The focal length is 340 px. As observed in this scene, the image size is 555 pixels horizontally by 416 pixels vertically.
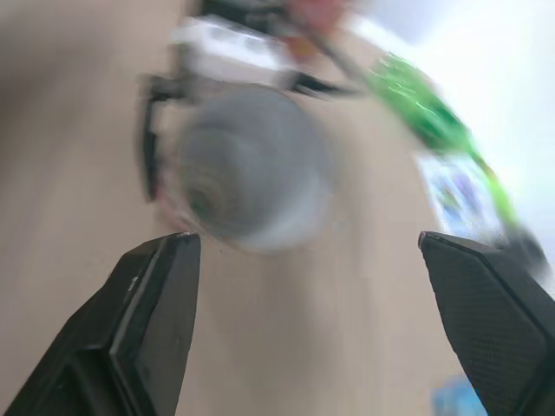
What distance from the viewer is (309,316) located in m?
0.269

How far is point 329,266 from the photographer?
1.013 ft

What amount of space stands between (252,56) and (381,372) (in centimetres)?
25.4

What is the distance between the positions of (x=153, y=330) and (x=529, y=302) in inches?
2.74

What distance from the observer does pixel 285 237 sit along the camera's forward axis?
0.489 feet

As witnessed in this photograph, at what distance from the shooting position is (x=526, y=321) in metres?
0.061

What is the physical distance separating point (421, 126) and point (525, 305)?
0.541m

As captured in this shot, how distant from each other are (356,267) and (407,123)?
1.109 ft

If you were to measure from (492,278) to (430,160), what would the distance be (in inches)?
19.59

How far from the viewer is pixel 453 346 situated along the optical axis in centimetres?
8.6

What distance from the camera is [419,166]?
50.7 cm

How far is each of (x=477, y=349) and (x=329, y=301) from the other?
0.716 feet

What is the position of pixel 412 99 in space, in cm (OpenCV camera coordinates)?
(21.6, -17.7, 54.1)

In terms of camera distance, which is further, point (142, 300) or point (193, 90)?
point (193, 90)

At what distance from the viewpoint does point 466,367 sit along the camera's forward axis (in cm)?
8.0

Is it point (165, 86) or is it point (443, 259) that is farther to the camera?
point (165, 86)

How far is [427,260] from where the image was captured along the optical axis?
3.95 inches

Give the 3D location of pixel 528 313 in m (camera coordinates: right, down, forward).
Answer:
(0.046, 0.019, 0.061)

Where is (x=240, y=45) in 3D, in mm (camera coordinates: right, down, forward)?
(-19, -83, 171)

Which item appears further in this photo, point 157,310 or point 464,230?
point 464,230

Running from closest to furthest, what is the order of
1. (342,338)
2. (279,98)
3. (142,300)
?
1. (142,300)
2. (279,98)
3. (342,338)

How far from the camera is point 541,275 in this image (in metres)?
0.476

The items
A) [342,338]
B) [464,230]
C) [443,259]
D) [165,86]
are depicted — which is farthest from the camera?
[464,230]
